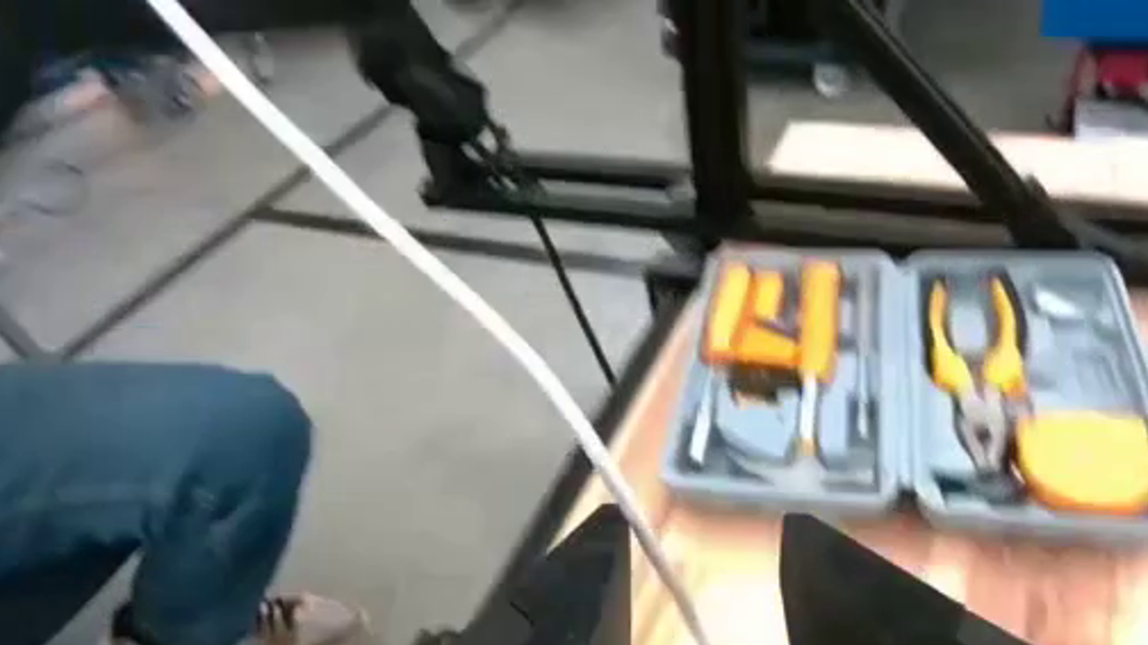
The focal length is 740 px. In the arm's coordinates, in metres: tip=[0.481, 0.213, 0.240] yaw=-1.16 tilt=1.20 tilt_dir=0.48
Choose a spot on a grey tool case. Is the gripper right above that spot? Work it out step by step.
Grey tool case: at (935, 388)
Where the gripper would land: below the picture
Gap right in the picture: about 0.119 m
Gap up in the picture: about 0.240 m
Picture right, in the arm's axes = (cos(yaw), sin(yaw)) = (cos(-1.16), sin(-1.16)) = (0.399, -0.917)
Picture up, in the arm's axes = (-sin(yaw), cos(yaw)) = (0.917, 0.399)
Move = gap right * picture right + gap up * picture up = 0.119 * (0.399, -0.917) + 0.240 * (0.917, 0.399) = (0.268, -0.013) m
New position = tip + move = (0.481, 0.213) + (0.268, -0.013) = (0.749, 0.200) m
Length of the move = sqrt(0.268^2 + (-0.013)^2) = 0.268 m
Lined up (within 0.02 m)? 0.268 >= 0.02, so no
